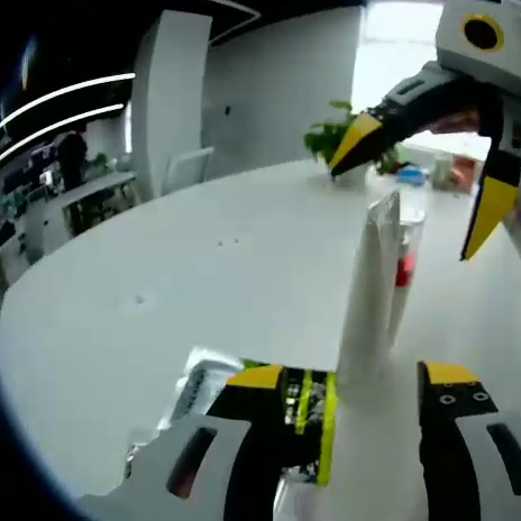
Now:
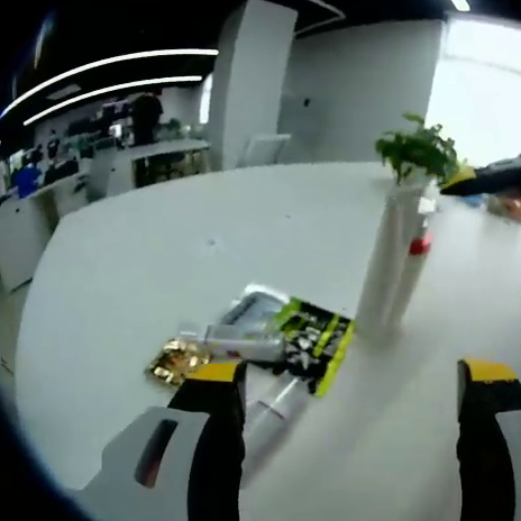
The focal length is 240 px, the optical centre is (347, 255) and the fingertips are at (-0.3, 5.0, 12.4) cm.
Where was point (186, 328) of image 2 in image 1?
[139, 438]
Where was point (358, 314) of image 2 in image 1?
[340, 362]
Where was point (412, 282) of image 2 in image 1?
[400, 311]
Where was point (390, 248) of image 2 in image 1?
[372, 279]
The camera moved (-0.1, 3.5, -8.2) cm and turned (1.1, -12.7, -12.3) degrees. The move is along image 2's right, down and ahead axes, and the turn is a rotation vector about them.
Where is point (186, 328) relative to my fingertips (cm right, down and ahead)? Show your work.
Match in image 1: (139, 438)
Lens distortion: too large to triangulate
Estimated depth: about 20.8 cm
Right of the camera: about -17.5 cm
Down from the camera: about 7.9 cm
From the fingertips = (right, down, depth) - fingertips = (-17.5, 7.9, 20.8) - (-0.3, 5.0, 12.4) = (-17.2, 2.9, 8.4) cm
Is that point where the fingertips would close? no
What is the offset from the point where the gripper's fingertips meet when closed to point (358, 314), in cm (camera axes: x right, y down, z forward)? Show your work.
Match in image 1: (340, 362)
Lens distortion: too large to triangulate
Estimated depth: about 23.9 cm
Right of the camera: about 1.1 cm
Down from the camera: about 6.1 cm
From the fingertips = (right, down, depth) - fingertips = (1.1, 6.1, 23.9) - (-0.3, 5.0, 12.4) = (1.4, 1.1, 11.5) cm
Is that point where the fingertips would close? no
